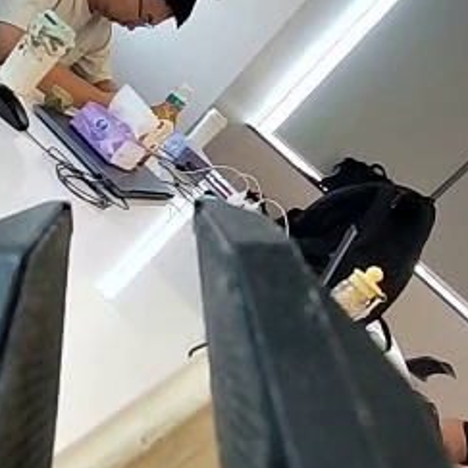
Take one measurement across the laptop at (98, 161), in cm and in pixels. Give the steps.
Real span ≈ 24.6 cm
Endpoints: (46, 126), (155, 199)
Apparent span = √((155 - 46)² + (199 - 126)²) = 131 px
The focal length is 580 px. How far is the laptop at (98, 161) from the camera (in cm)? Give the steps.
Distance = focal length · real span / apparent span = 580 · 24.6 / 131 = 108.9 cm
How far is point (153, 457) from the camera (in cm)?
11.7
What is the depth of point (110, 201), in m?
0.926
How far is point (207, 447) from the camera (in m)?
0.116
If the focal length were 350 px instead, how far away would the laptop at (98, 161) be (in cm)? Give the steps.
Distance = focal length · real span / apparent span = 350 · 24.6 / 131 = 65.7 cm
